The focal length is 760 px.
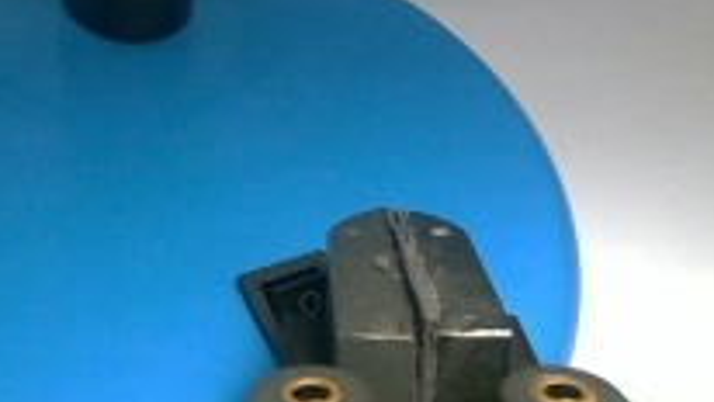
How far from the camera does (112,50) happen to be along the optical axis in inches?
5.30

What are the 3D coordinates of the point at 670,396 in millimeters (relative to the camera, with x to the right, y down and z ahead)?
(63, 40, 152)

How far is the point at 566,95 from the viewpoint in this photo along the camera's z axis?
0.203m

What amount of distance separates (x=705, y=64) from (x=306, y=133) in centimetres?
14.8

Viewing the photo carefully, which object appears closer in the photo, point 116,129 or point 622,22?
point 116,129

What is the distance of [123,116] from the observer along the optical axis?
0.126m

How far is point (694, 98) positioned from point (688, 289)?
2.71 inches

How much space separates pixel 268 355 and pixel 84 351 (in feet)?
0.084

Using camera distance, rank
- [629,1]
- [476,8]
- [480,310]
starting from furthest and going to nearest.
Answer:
[629,1] > [476,8] > [480,310]

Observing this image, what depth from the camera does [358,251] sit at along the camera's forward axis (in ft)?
0.306

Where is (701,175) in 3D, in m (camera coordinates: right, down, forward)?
(0.087, -0.006, 0.198)

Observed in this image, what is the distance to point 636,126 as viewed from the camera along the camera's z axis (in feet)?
0.664

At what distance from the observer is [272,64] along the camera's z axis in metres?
0.142

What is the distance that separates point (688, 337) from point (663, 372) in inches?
0.48

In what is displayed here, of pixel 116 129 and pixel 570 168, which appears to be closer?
pixel 116 129

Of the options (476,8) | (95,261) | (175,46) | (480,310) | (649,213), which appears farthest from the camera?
(476,8)

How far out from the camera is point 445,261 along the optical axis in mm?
91

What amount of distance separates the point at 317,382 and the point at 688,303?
123mm

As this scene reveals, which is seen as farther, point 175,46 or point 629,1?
point 629,1

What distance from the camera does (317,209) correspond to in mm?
124

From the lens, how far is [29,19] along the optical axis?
0.441ft

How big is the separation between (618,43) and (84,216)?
6.58 inches

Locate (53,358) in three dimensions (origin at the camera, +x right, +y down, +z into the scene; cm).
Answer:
(-4.1, 2.2, 9.9)
